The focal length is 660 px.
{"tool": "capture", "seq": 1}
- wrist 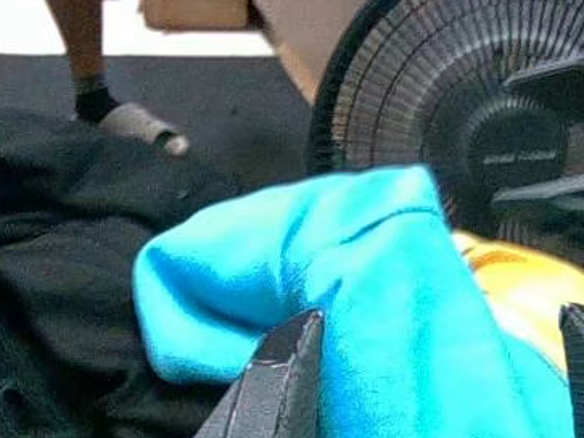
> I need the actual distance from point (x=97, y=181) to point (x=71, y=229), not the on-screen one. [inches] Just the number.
1.0
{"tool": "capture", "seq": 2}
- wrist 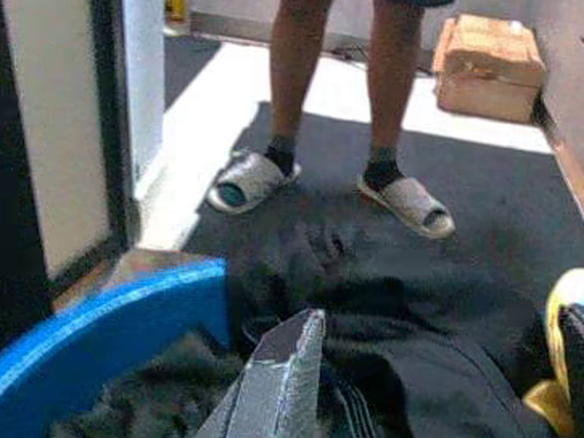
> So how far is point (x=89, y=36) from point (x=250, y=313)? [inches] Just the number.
31.2
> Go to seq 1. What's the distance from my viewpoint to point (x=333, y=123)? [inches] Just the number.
20.1
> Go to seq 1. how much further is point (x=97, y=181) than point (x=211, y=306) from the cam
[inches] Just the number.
2.8
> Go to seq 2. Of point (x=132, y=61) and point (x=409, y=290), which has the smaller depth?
point (x=409, y=290)
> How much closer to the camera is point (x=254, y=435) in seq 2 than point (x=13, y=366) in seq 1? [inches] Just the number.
6.8
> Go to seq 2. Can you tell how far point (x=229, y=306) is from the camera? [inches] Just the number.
14.5
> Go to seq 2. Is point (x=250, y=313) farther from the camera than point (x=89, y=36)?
no
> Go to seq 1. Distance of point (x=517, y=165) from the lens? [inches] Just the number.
20.3
